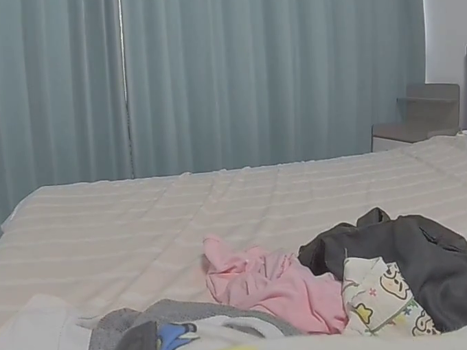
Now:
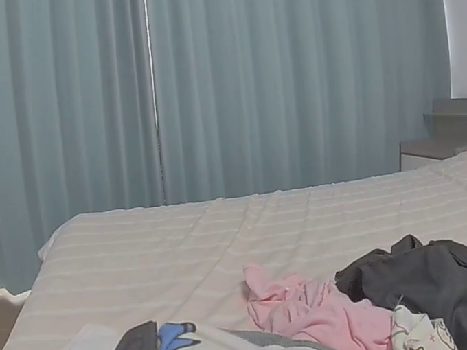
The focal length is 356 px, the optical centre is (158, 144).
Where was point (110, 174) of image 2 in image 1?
[77, 148]
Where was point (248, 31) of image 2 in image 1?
[222, 6]
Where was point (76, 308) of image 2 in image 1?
[29, 279]
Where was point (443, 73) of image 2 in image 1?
[419, 58]
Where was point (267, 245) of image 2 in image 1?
[231, 218]
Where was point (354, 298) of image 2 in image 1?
[316, 271]
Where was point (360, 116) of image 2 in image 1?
[333, 96]
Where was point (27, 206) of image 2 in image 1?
out of view
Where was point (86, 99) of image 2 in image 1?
[54, 70]
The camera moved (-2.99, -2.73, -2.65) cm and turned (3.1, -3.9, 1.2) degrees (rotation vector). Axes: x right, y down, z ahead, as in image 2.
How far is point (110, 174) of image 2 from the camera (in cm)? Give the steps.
In image 1: (77, 148)
Lens distortion: small
Without the rotation = (77, 148) rotated by (-3.1, 3.9, -1.2) degrees = (102, 169)
Shift in x = 102 − 110 = -8 px, too small to triangulate
Depth by eye ≈ 143.0 cm
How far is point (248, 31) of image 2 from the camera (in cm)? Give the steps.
In image 1: (222, 6)
Lens distortion: too large to triangulate
Depth by eye ≈ 146.3 cm
